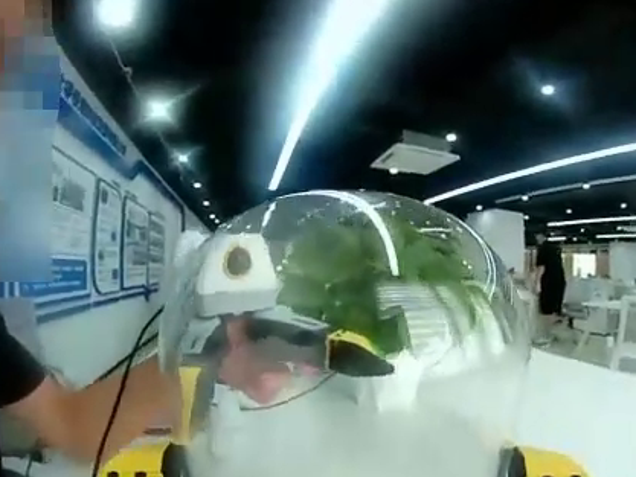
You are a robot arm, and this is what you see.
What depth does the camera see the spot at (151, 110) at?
I'd say 309.1 cm.
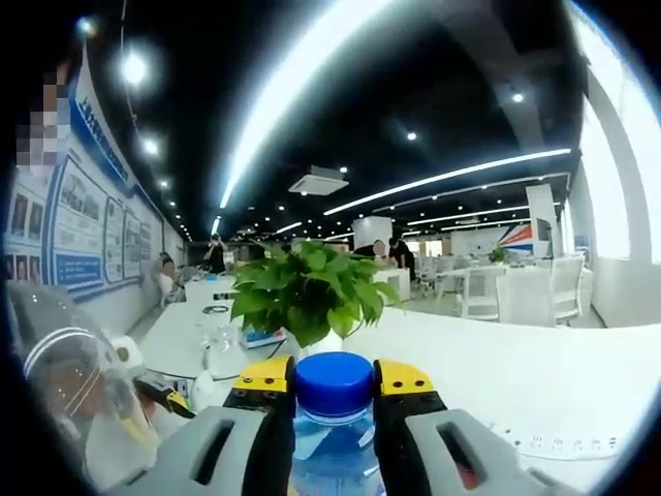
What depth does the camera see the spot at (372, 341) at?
I'd say 67.4 cm.
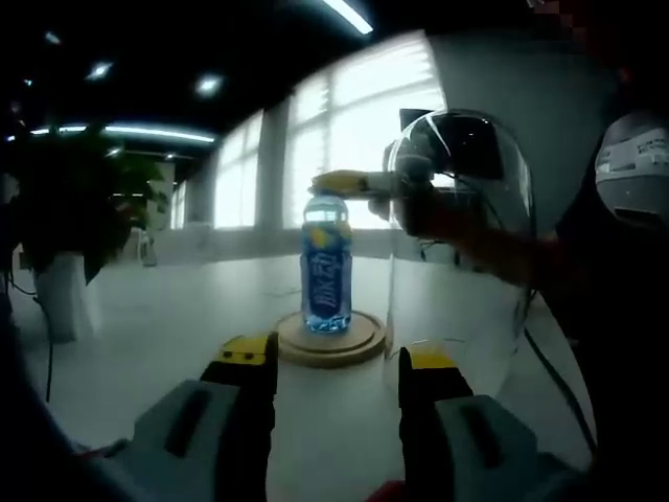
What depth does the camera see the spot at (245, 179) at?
I'd say 298.3 cm.
